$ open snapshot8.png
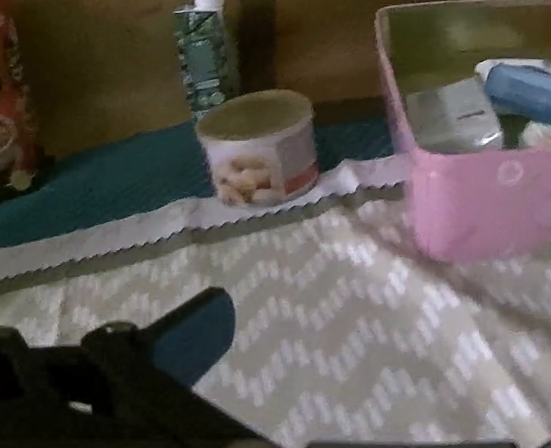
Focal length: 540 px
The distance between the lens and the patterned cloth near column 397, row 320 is 27 cm.
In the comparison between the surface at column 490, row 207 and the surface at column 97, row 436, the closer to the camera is the surface at column 97, row 436.
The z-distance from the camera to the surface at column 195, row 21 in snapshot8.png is 48 cm.
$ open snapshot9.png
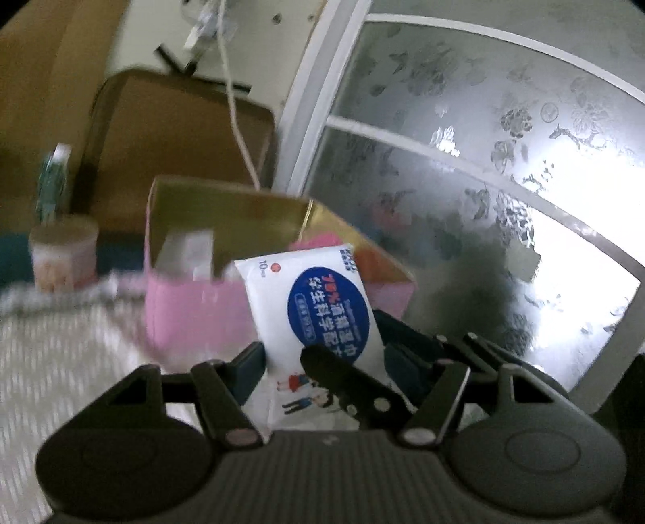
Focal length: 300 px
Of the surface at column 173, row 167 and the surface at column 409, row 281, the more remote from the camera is the surface at column 173, row 167.
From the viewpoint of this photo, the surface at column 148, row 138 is 39 cm away.
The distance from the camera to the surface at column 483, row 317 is 45 cm.
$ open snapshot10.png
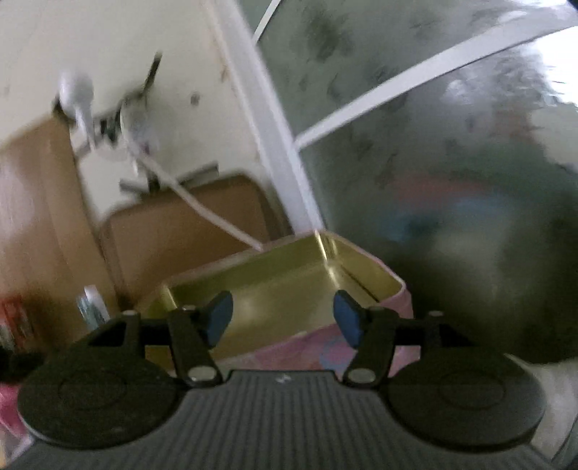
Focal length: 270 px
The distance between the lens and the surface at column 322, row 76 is 33 cm.
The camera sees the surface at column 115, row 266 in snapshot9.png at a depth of 29 cm.
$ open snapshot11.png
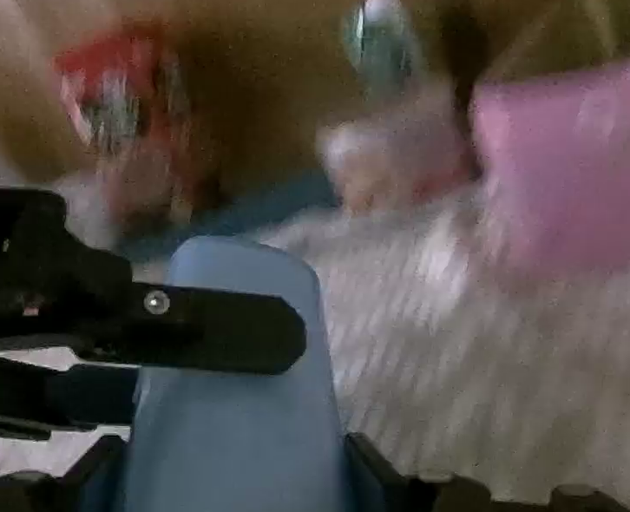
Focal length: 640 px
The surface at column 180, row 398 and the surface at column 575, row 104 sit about 15 cm from each other.
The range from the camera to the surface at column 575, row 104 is 19 cm.
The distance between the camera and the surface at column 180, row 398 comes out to 12 cm.
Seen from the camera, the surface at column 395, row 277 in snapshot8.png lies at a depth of 29 cm.
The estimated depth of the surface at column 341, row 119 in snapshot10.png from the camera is 34 cm.
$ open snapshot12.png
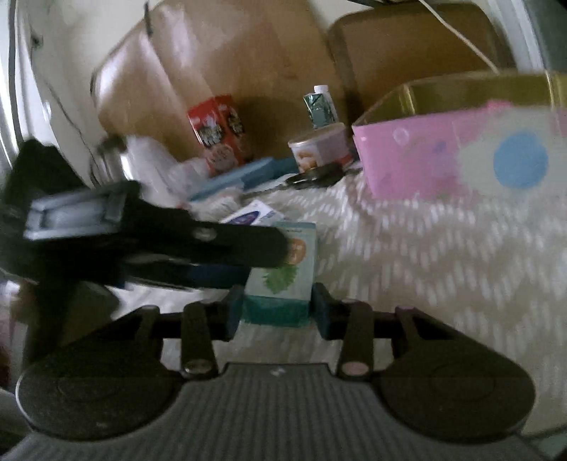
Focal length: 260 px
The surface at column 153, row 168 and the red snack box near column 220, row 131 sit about 17 cm from each other.
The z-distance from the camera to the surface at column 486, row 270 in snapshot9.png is 44 cm.
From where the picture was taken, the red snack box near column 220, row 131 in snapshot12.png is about 49 cm away.
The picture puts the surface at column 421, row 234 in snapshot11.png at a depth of 29 cm.
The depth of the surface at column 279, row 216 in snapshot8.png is 36 cm.
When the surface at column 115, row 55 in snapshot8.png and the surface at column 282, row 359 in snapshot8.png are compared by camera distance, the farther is the surface at column 115, row 55 in snapshot8.png.
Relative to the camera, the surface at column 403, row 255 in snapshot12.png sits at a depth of 16 cm.
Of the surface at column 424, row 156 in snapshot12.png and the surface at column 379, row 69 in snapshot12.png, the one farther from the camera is the surface at column 379, row 69 in snapshot12.png.
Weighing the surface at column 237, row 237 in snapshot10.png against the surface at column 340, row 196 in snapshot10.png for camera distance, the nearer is the surface at column 340, row 196 in snapshot10.png.
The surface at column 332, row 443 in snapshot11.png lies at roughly 13 cm from the camera.
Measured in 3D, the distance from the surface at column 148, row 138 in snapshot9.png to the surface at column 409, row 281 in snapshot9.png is 46 cm.
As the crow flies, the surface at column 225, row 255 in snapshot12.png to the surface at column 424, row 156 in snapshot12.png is 16 cm.
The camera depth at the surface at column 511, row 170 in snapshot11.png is 21 cm.
